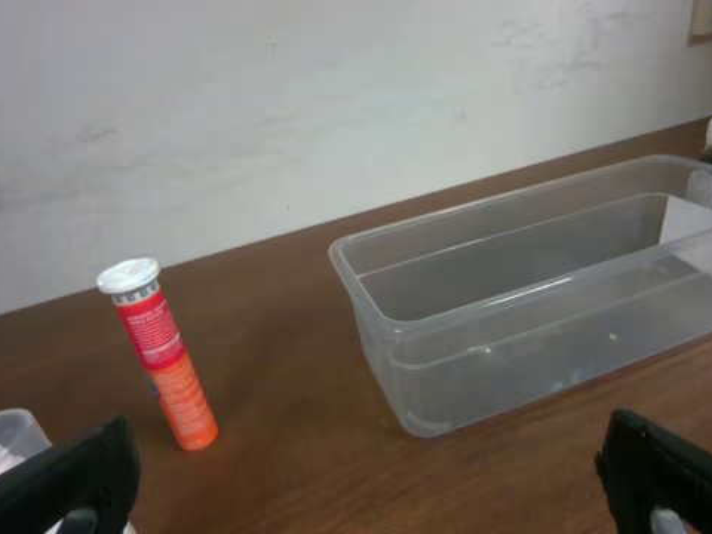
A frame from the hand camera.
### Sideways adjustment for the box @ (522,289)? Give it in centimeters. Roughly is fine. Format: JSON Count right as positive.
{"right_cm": 9}

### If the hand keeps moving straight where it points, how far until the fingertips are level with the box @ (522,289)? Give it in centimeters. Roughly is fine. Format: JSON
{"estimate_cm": 18}

